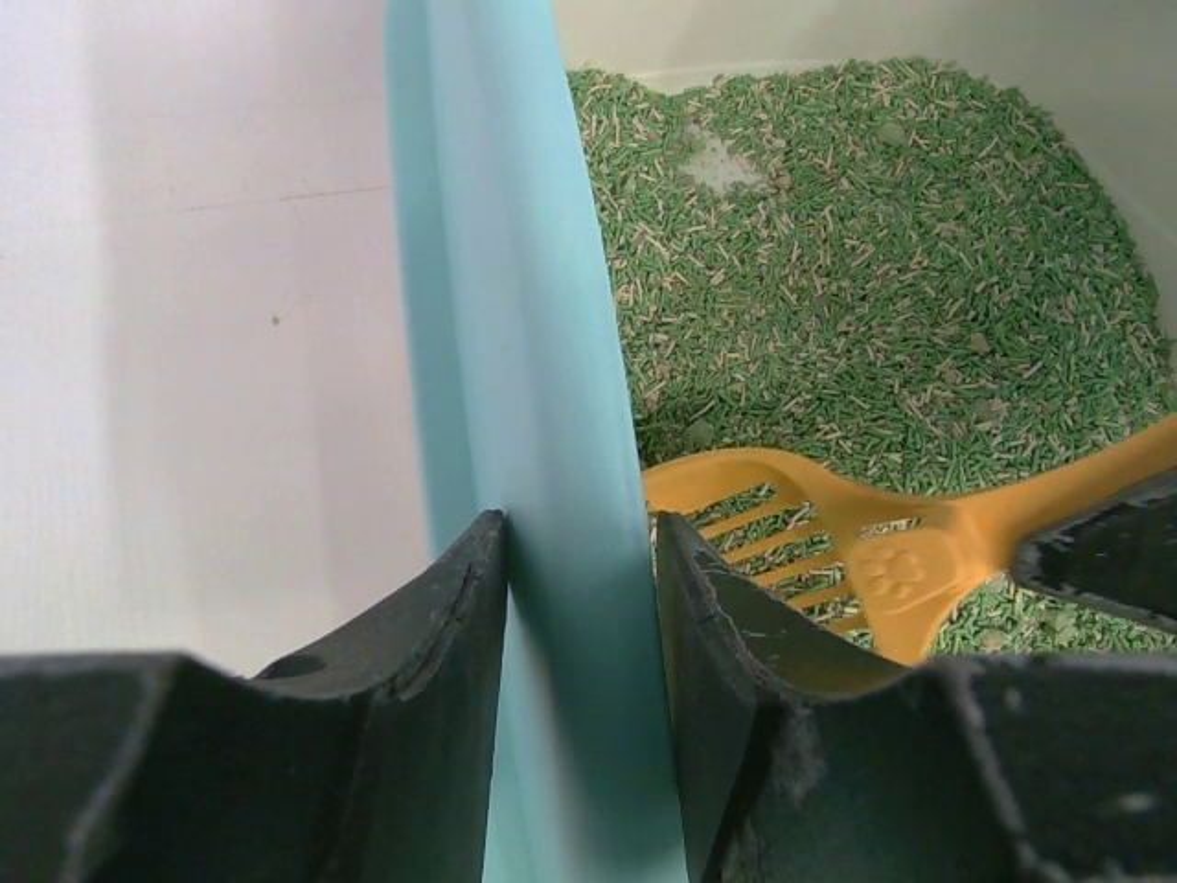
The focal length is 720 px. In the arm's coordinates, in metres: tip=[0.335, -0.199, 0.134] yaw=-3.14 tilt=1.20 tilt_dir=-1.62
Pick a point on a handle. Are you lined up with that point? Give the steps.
Handle: pixel (1012, 514)
Spot straight below the gripper: (583, 532)
Gap right in the image ≈ 0.108 m
Gap up in the image ≈ 0.009 m
Image right, in the arm's axes = (cos(yaw), sin(yaw)) = (cos(-3.14), sin(-3.14)) = (-1.000, -0.002)
Image up, in the arm's axes = (-sin(yaw), cos(yaw)) = (0.002, -1.000)
Move = gap right · image right + gap up · image up = 0.108 · (-1.000, -0.002) + 0.009 · (0.002, -1.000) = (-0.108, -0.009) m
Goal = tip + move = (0.335, -0.199) + (-0.108, -0.009) = (0.227, -0.208) m
Length of the move = √((-0.108)² + (-0.009)²) = 0.108 m
Lined up (within 0.02 m)? 0.108 ≥ 0.02, so no
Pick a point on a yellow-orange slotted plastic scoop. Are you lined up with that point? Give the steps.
Yellow-orange slotted plastic scoop: pixel (913, 574)
Spot straight below the gripper: (583, 532)
Gap right in the image ≈ 0.087 m
Gap up in the image ≈ -0.005 m
Image right, in the arm's axes = (cos(yaw), sin(yaw)) = (cos(-3.14), sin(-3.14)) = (-1.000, -0.002)
Image up, in the arm's axes = (-sin(yaw), cos(yaw)) = (0.002, -1.000)
Move = gap right · image right + gap up · image up = 0.087 · (-1.000, -0.002) + (-0.005) · (0.002, -1.000) = (-0.087, 0.005) m
Goal = tip + move = (0.335, -0.199) + (-0.087, 0.005) = (0.248, -0.194) m
Length of the move = √((-0.087)² + 0.005²) = 0.087 m
Lined up (within 0.02 m)? 0.087 ≥ 0.02, so no
